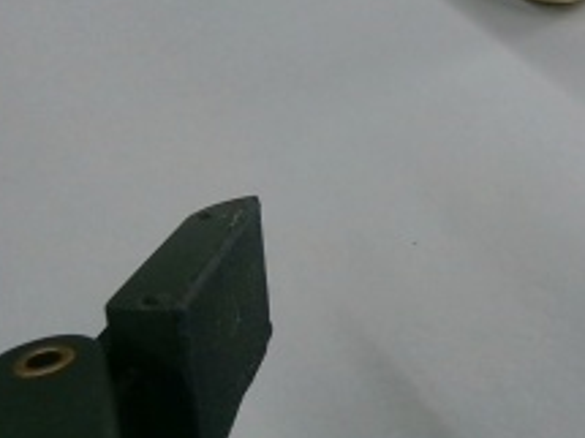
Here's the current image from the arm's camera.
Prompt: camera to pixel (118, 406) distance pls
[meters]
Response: 0.071m.

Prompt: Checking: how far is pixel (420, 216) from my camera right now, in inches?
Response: 7.4in.

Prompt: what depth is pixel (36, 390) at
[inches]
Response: 2.8in.

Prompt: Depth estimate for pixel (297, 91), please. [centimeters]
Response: 22.6cm.

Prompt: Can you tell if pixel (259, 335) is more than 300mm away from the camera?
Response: No.

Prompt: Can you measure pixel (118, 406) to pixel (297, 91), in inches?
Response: 6.7in.

